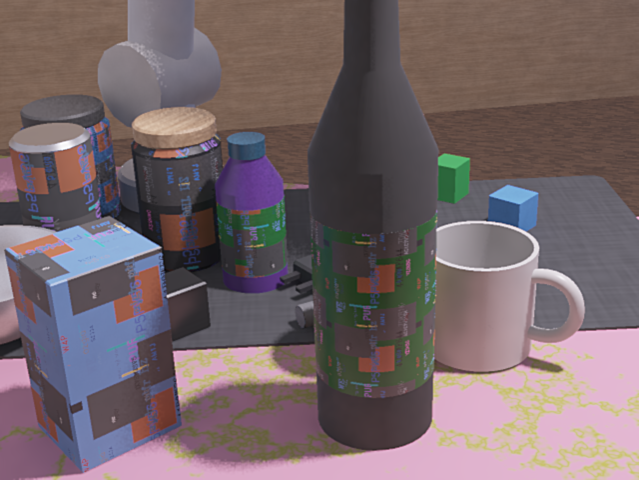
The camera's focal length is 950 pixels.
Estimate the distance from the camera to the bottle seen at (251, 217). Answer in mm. 751
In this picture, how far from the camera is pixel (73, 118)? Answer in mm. 853
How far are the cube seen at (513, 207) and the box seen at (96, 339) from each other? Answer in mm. 434
